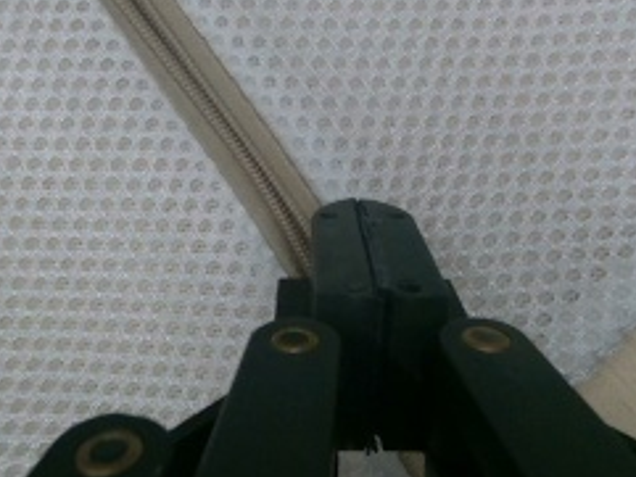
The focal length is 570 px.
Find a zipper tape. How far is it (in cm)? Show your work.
Location: (175, 59)
Edges: (164, 90), (214, 56)
Apparent size = √((214 − 164)² + (90 − 56)²) = 60 px
Physical size ≈ 1.3 cm
Depth = focal length × physical size ÷ apparent size = 570 × 1.3 ÷ 60 = 12.3 cm
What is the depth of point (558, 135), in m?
0.112
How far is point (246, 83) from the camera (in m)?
0.119
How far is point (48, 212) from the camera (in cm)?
11.8
